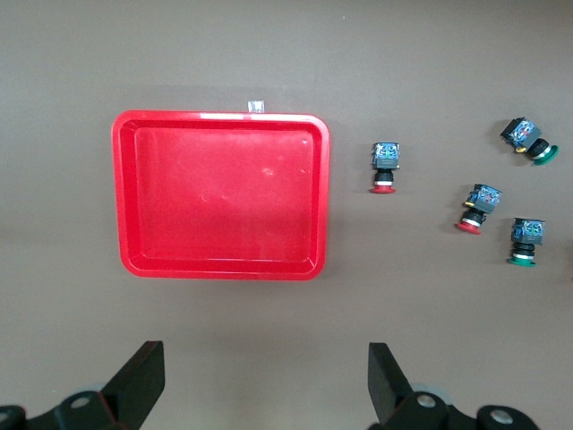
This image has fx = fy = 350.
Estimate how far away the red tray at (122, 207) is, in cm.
54.6
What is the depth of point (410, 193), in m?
0.574
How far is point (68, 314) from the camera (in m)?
0.611
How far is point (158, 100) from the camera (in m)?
0.541
